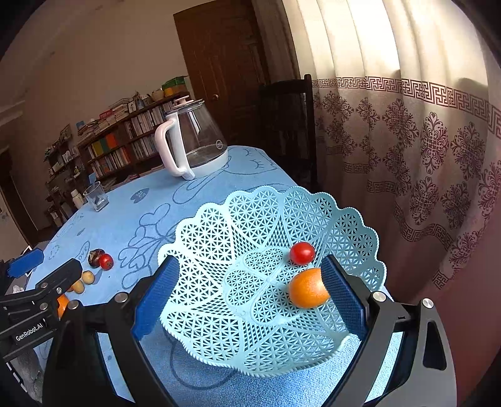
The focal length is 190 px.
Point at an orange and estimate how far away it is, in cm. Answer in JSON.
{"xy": [308, 288], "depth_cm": 14.9}
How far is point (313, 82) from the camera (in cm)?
91.5
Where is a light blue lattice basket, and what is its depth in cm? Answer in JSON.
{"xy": [219, 313], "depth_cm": 16.8}
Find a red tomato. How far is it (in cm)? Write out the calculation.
Pixel: (302, 253)
Opposite edges: (289, 253), (315, 253)
Size in pixels = 315 − 289 = 26 px
Physical size ≈ 2.8 cm
Depth = focal length × physical size / size in pixels = 190 × 2.8 / 26 = 20.5 cm
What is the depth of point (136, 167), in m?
1.957
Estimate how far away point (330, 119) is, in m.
0.927
